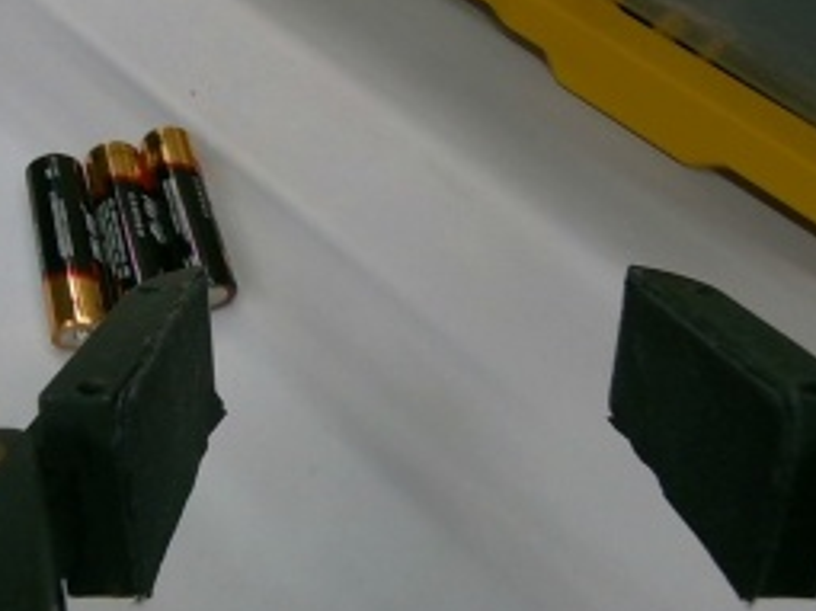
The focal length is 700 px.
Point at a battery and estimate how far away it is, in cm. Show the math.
Location: (65, 228)
Opposite edges: (40, 254), (97, 245)
Span in the image = √((97 - 40)² + (254 - 245)²) = 58 px
Actual span ≈ 1.3 cm
Depth = focal length × actual span / span in the image = 700 × 1.3 / 58 = 15.7 cm
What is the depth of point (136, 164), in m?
0.175
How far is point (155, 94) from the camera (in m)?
0.203
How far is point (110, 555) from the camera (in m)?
0.069
